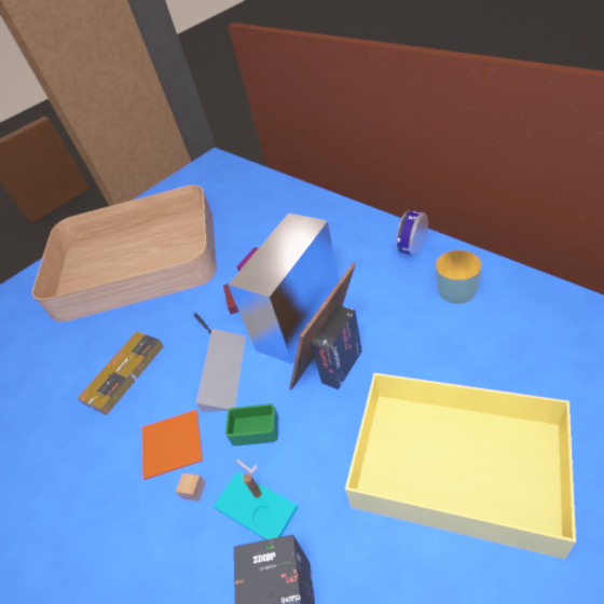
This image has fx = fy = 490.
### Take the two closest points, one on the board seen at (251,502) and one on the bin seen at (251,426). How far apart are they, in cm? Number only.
4.5

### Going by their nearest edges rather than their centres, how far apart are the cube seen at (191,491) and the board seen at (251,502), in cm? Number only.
2.8

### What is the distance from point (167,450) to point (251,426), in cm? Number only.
13.8

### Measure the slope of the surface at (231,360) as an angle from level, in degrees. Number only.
28

